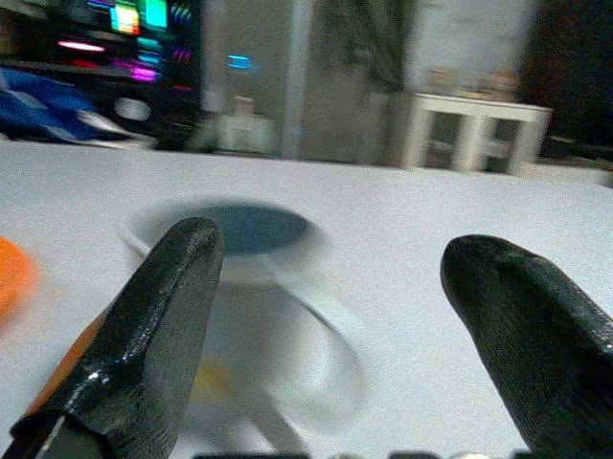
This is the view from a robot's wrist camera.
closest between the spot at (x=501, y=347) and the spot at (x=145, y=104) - the spot at (x=501, y=347)
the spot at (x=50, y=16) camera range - 105.1 cm
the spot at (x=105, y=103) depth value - 89.6 cm
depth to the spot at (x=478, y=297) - 8.5 cm
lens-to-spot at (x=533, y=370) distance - 7.2 cm
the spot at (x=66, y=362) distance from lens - 6.2 cm
